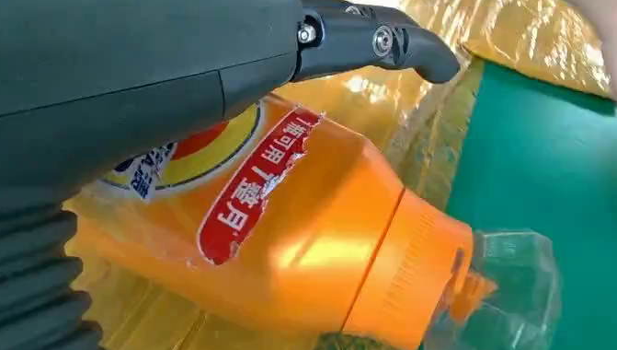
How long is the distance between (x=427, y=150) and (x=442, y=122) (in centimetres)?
2.0

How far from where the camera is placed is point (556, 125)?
0.186 meters

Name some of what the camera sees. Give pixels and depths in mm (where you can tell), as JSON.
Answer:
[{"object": "gripped bottle", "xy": [317, 252]}, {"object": "sheet", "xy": [392, 104], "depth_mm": 188}, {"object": "green table", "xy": [593, 252]}]

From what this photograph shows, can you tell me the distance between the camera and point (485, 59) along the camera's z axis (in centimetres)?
20.8

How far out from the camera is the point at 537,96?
197mm

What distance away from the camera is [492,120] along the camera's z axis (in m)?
0.187

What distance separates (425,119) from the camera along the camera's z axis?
0.184m

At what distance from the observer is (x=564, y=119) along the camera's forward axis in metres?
0.188

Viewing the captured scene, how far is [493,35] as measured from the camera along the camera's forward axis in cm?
21.8

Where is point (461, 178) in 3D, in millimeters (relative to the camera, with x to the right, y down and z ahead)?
(67, 1, 168)

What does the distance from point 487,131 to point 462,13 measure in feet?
0.295

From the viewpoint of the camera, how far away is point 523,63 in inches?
8.10

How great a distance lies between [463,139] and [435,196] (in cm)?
3.7

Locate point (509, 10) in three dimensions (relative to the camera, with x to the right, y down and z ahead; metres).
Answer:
(0.125, -0.102, 0.232)

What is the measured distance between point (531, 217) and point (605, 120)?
0.082 m
